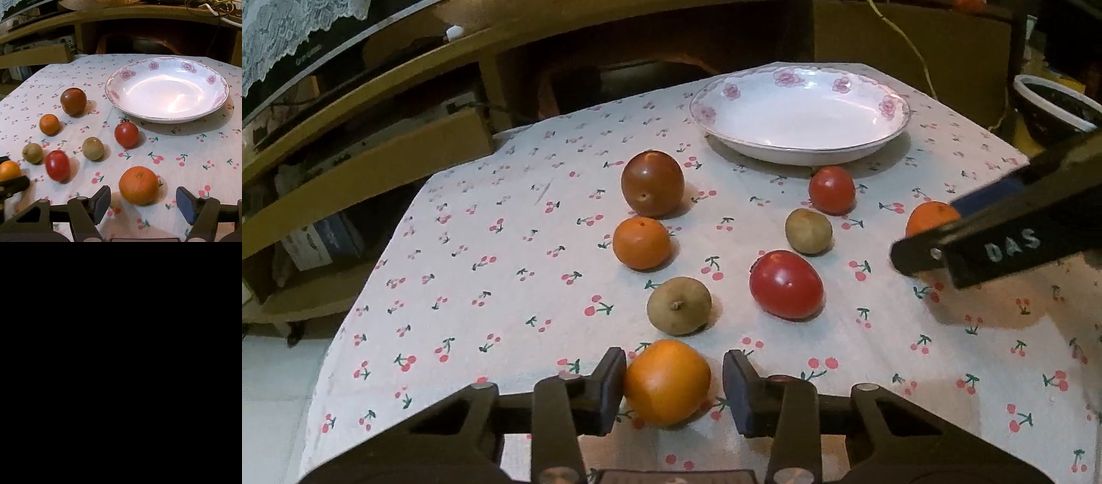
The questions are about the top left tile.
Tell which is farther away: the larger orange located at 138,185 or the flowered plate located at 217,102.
the flowered plate
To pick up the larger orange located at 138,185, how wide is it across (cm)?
3.5 cm
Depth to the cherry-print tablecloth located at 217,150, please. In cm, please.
19.4 cm
